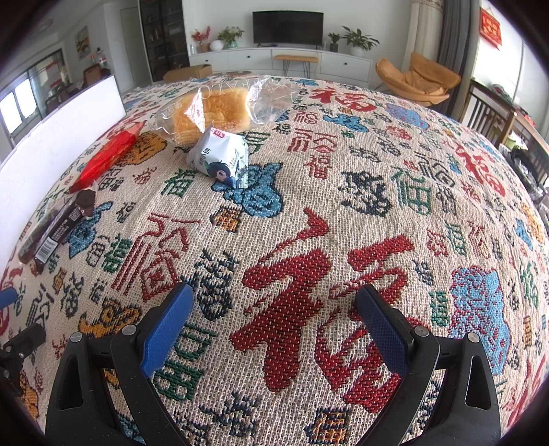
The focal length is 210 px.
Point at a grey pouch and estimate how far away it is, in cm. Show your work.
Position in the image: (223, 161)
Edges: (213, 178), (235, 133)
Size in the image = √((235 − 213)² + (178 − 133)²) = 50 px
Real size ≈ 4.0 cm
Depth = focal length × real size ÷ size in the image = 210 × 4.0 ÷ 50 = 16.8 cm
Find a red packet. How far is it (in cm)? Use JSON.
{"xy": [106, 161], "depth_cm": 18.6}
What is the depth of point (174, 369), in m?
0.086
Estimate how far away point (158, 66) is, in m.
2.215
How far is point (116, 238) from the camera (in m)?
0.139
